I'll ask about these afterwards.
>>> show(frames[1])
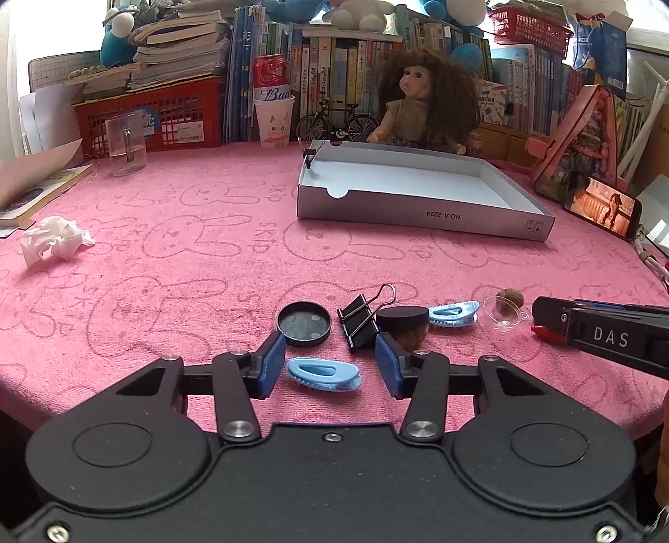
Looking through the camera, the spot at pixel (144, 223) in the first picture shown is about 29.1 cm away.
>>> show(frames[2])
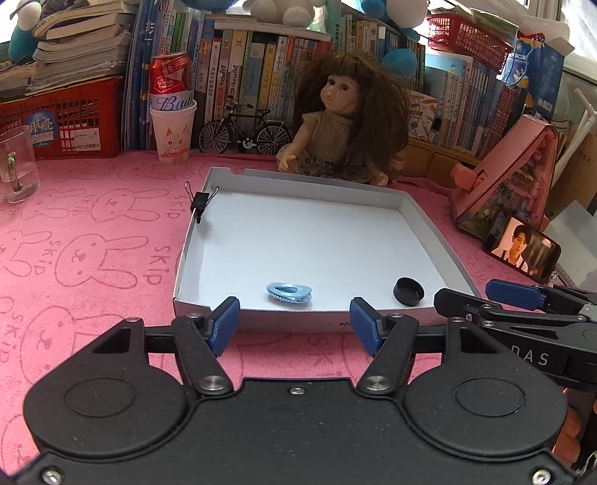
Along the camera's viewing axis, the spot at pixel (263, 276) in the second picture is 26.5 cm out.
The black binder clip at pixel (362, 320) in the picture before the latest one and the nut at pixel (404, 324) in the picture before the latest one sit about 2.5 cm from each other.
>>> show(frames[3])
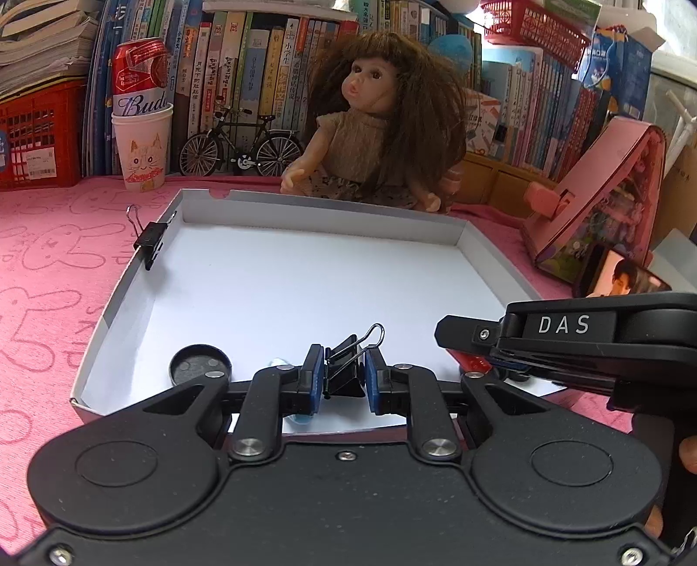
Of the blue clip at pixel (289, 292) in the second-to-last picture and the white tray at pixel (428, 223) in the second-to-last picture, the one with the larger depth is the white tray.
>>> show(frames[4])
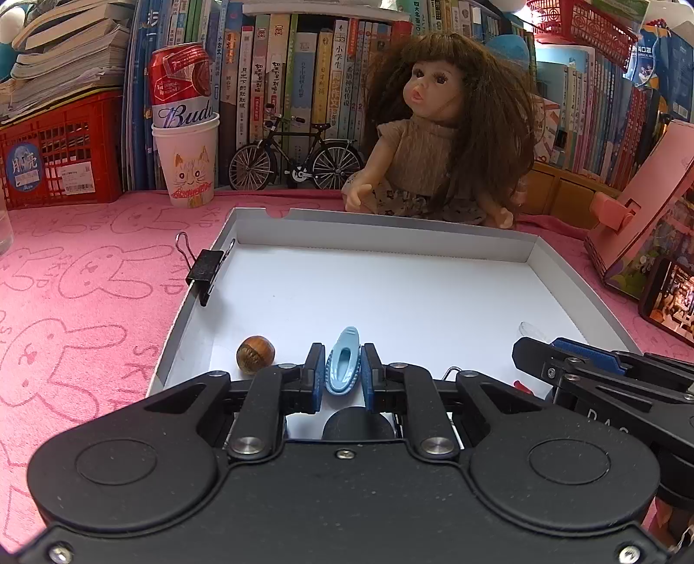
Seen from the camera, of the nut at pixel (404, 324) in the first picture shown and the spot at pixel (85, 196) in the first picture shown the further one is the spot at pixel (85, 196) in the first picture shown.
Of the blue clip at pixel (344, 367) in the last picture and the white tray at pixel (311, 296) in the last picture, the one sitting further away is the white tray.
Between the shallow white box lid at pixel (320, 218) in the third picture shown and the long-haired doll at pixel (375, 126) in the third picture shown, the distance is 12.5 cm.
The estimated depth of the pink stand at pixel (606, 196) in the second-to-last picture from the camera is 29.0 cm.
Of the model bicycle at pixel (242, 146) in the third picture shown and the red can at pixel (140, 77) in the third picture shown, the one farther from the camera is the model bicycle.
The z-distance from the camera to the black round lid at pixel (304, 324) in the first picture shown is 19.1 cm.
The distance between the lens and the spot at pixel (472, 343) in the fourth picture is 20.4 cm.
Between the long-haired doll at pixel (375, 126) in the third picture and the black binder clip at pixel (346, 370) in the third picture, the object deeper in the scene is the long-haired doll.
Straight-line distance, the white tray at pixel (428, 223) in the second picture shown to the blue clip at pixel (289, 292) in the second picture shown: 23.5 cm.
